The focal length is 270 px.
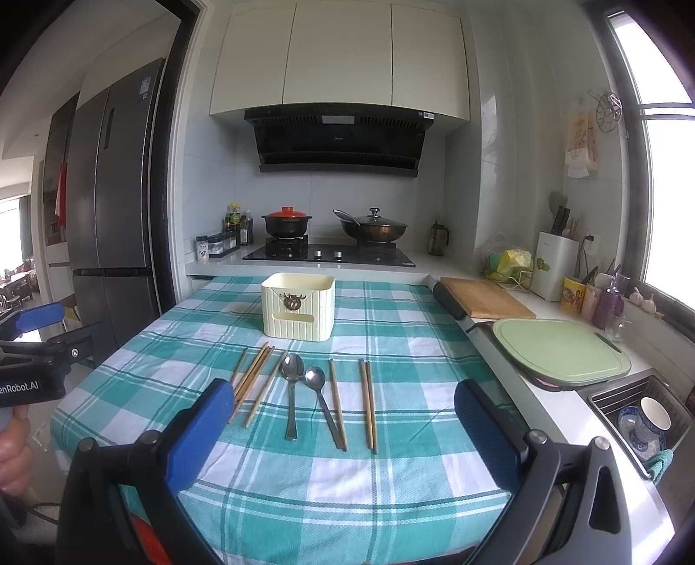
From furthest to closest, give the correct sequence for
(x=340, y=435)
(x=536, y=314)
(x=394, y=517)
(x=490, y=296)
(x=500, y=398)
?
1. (x=490, y=296)
2. (x=536, y=314)
3. (x=500, y=398)
4. (x=340, y=435)
5. (x=394, y=517)

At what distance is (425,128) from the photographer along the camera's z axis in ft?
3.56

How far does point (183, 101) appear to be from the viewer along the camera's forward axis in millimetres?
720

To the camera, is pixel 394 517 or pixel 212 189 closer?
pixel 394 517

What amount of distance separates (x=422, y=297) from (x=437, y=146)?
1.04 m

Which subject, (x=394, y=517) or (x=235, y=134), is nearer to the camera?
(x=394, y=517)

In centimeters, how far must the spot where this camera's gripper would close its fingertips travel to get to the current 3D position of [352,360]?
43.0

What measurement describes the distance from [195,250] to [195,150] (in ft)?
1.57

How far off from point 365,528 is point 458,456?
0.553 ft

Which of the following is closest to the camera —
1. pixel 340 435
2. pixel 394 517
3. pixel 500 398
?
pixel 394 517

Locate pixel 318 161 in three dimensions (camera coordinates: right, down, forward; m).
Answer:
(-0.136, -0.758, 1.312)

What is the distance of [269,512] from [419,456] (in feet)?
0.69

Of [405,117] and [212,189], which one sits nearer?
[405,117]

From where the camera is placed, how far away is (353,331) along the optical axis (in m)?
0.67

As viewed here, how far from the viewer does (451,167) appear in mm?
1257

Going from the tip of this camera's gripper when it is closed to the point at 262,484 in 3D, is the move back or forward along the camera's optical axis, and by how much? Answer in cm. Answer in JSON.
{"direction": "forward", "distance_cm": 12.9}

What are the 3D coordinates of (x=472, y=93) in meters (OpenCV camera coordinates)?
(0.611, -0.975, 0.860)

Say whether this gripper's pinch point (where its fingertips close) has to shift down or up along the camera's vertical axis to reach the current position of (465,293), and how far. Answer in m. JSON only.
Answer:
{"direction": "up", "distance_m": 0.058}

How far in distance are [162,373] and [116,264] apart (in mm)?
998

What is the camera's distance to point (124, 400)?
339 millimetres

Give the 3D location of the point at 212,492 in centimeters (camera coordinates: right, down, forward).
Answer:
(-15.7, 23.1, 23.2)

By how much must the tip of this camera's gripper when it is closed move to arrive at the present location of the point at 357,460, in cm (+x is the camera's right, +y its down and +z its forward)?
(1.8, 17.7, 18.2)

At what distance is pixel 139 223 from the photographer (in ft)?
2.95

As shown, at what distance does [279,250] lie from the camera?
48.48 inches

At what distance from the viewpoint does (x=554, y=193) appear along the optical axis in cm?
77.8

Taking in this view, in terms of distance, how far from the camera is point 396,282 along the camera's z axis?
40.32 inches

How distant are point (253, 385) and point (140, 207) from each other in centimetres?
101.6
